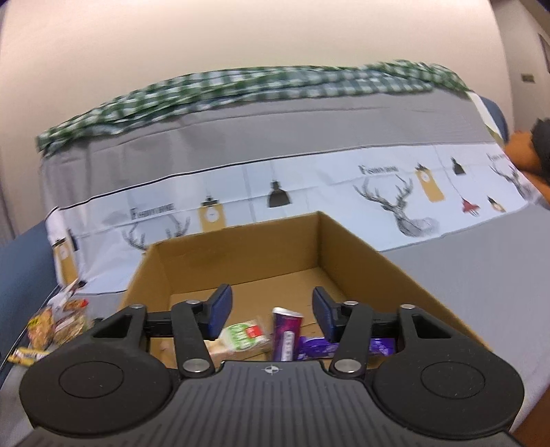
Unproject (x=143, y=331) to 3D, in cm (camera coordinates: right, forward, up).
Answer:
(-4.3, 7.3, -3.3)

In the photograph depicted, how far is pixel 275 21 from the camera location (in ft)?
2.244

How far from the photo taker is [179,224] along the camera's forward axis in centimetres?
59.9

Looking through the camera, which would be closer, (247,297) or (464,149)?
(247,297)

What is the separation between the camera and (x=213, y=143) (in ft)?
2.006

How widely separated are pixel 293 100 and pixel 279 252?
0.450 m

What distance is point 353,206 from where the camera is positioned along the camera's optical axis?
2.040 feet

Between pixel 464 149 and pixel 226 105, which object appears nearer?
pixel 226 105

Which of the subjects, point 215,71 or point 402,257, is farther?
point 215,71

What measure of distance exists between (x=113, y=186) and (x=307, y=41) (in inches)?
31.00

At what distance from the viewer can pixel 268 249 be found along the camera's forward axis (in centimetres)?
41.6

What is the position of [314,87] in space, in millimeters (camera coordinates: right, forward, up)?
(119, 645, 409)

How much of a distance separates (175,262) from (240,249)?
0.357 ft

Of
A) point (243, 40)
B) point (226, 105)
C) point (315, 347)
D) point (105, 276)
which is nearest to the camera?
point (315, 347)

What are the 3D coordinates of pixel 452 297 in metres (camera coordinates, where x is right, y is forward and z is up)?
(0.292, 0.334, -0.108)

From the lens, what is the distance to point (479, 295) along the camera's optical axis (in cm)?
31.5

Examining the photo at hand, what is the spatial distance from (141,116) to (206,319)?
0.655 metres

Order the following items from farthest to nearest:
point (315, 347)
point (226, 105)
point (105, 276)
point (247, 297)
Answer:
point (226, 105) → point (105, 276) → point (247, 297) → point (315, 347)

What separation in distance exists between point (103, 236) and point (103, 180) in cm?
14.7

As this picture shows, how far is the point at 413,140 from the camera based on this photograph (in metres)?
0.686

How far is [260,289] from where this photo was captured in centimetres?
41.2

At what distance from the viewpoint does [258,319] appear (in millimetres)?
342

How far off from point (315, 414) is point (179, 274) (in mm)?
396
